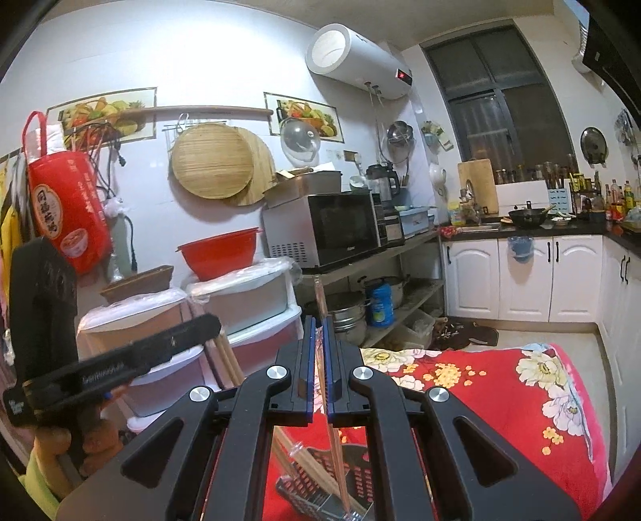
what depth is point (252, 336) at
Use centimetres.
=> 69.5 centimetres
Is it point (232, 314) or the microwave at (325, 233) that's closer to the camera?
=> point (232, 314)
How far is the microwave at (325, 233) to point (206, 167)? Use centimetres.
=> 57.0 centimetres
How far away from the viewer does point (306, 279) sit? Use centimetres.
=> 86.7 centimetres
